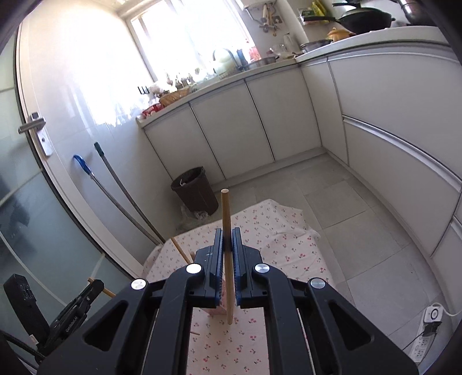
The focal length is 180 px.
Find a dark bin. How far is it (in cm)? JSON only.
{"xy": [196, 194], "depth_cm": 112.6}
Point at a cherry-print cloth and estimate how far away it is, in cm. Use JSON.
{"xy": [273, 228], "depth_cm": 54.3}
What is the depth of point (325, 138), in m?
1.085
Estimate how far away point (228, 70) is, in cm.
128.2
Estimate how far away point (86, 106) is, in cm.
64.3
